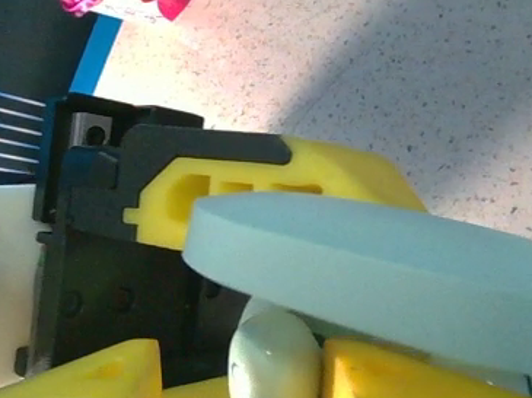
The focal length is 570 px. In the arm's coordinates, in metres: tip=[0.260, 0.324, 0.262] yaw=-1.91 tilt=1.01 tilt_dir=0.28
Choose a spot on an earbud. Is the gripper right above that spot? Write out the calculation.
Earbud: at (273, 369)
Spot straight below the gripper: (244, 369)
Error right in the image ≈ 0.005 m
Error up in the image ≈ 0.000 m
Image right, in the arm's axes = (cos(yaw), sin(yaw)) = (cos(-1.91), sin(-1.91)) = (-0.333, -0.943)
Image up, in the arm's axes = (-sin(yaw), cos(yaw)) = (0.943, -0.333)
Move = error right * image right + error up * image up = 0.005 * (-0.333, -0.943) + 0.000 * (0.943, -0.333) = (-0.002, -0.005) m
New position = tip + move = (0.260, 0.324) + (-0.002, -0.005) = (0.258, 0.319) m
Length of the move = sqrt((-0.002)^2 + (-0.005)^2) = 0.005 m
Lined up (within 0.02 m)? 0.005 < 0.02, so yes
